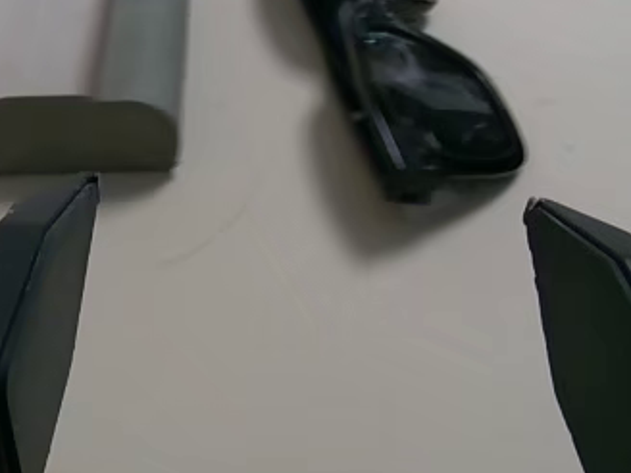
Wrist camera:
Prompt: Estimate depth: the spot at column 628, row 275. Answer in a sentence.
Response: Looking through the camera, the spot at column 628, row 275 is about 101 mm away.

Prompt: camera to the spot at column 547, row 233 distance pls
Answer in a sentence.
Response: The distance between the lens and the spot at column 547, row 233 is 123 mm.

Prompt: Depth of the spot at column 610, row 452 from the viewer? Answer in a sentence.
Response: Judging by eye, the spot at column 610, row 452 is 101 mm from the camera.

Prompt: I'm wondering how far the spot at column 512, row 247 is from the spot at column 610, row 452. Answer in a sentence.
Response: In the real scene, the spot at column 610, row 452 and the spot at column 512, row 247 are separated by 113 mm, point to point.

